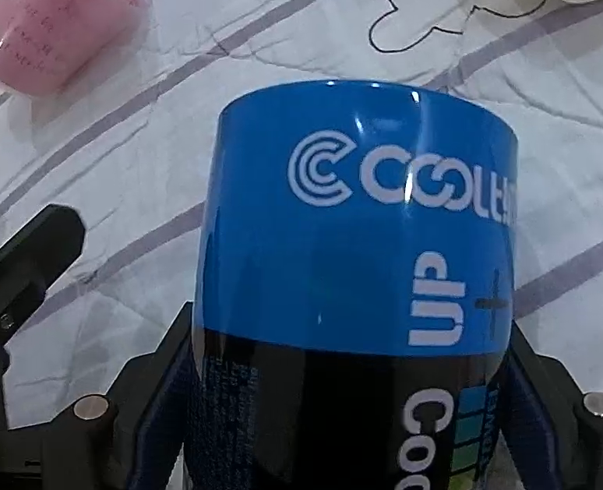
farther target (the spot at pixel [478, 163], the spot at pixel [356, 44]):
The spot at pixel [356, 44].
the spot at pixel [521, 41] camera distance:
13 cm.
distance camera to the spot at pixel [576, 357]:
11 cm.
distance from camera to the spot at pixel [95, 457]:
7 cm.
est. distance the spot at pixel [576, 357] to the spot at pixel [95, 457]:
11 cm.
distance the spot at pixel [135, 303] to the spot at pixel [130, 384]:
8 cm.
